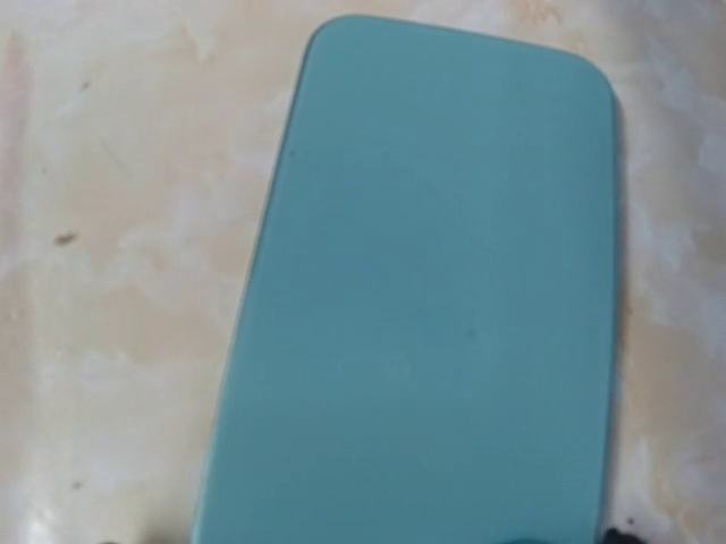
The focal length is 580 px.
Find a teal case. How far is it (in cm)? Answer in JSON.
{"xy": [416, 390], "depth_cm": 10.3}
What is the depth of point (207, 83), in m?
0.128
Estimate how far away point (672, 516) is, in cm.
10.1
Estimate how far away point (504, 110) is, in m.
0.123
